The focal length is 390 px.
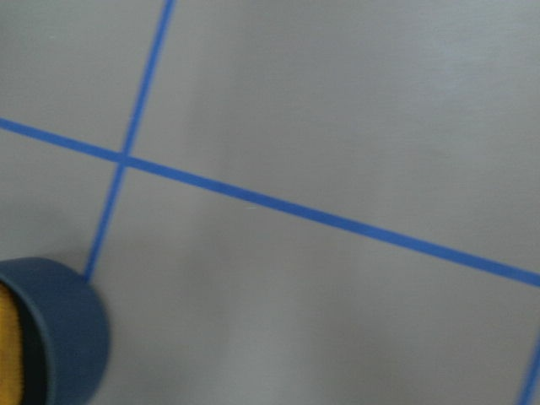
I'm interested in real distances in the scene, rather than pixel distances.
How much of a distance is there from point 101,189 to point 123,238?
52 millimetres

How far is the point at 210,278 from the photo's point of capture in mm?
355

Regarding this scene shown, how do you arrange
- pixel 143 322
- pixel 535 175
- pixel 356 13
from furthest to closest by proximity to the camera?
pixel 143 322 > pixel 356 13 > pixel 535 175

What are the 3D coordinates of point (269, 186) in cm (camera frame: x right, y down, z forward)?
(-0.1, -1.4, 34.8)

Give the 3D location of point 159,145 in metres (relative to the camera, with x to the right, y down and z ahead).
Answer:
(-0.104, -0.052, 0.366)

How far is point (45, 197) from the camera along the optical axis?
38.3 centimetres

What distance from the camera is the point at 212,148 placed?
14.07 inches

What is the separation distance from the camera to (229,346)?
1.149 feet

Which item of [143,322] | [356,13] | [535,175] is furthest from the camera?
[143,322]

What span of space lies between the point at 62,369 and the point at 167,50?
0.938ft

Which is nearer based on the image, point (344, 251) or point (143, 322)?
point (344, 251)

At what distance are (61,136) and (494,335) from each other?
16.92 inches

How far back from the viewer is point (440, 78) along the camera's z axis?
32.7cm

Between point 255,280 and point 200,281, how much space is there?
0.168ft

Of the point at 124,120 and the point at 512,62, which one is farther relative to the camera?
the point at 124,120

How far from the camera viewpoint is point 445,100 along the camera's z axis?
0.33 m

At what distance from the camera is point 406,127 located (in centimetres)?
33.1

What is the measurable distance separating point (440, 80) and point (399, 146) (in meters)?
0.07

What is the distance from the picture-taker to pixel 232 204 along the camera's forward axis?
35.3cm

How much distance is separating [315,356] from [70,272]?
0.24 metres

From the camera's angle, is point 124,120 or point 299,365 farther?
point 124,120

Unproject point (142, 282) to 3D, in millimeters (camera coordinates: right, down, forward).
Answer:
(-120, 76, 365)

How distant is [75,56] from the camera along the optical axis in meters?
0.38
